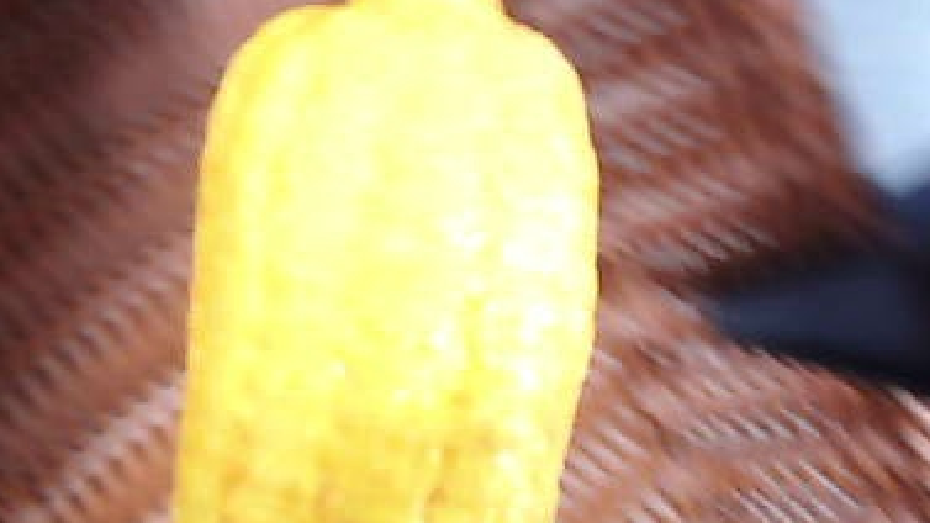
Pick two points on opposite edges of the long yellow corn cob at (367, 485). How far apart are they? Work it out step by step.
Real size ≈ 3.3 cm
Edges: (178, 469), (557, 502)
Size in pixels = √((557 - 178)² + (502 - 469)²) = 380 px
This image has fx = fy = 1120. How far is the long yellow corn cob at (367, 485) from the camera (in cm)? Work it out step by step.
Distance from the camera = focal length × real size / size in pixels = 1120 × 3.3 / 380 = 9.7 cm
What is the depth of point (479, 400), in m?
0.092
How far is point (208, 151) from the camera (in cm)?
9.8
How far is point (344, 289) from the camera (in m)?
0.090
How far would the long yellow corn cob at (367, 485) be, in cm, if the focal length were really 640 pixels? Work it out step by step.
Distance from the camera = focal length × real size / size in pixels = 640 × 3.3 / 380 = 5.6 cm
